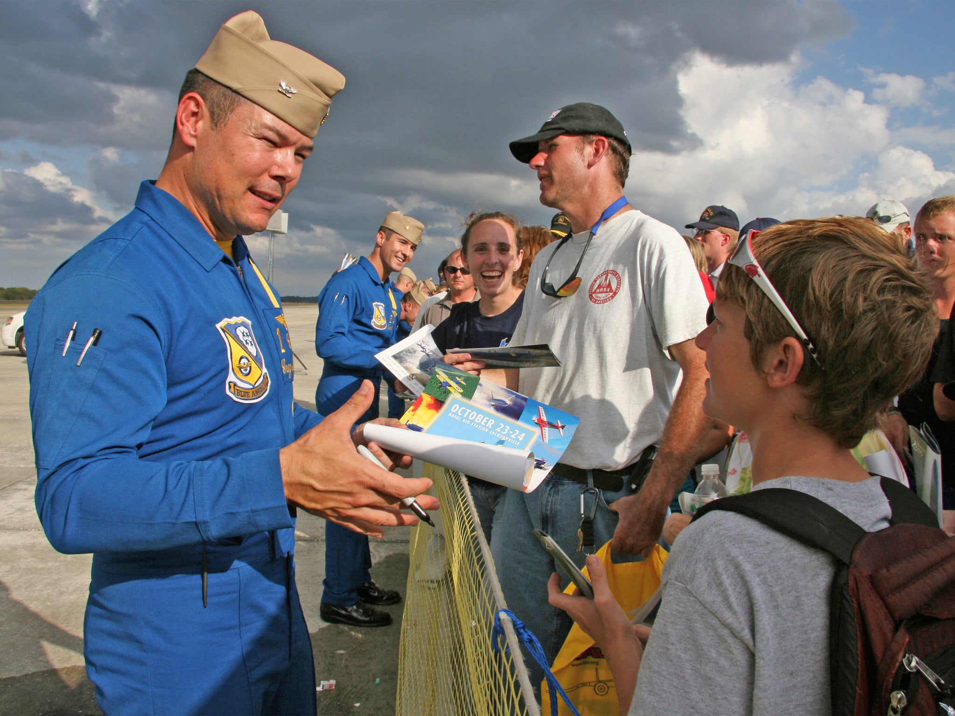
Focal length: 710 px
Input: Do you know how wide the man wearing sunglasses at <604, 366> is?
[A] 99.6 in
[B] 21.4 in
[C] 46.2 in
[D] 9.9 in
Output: B
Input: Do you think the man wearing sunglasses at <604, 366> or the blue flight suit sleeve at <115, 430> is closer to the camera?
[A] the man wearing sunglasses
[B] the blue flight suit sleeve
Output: B
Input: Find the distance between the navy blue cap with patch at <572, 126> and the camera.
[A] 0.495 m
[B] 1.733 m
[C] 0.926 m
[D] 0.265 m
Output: B
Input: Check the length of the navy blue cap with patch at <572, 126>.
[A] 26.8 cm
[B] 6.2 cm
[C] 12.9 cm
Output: A
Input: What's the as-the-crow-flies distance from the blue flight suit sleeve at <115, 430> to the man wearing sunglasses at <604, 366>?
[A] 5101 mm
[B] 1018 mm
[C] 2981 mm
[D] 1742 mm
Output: B
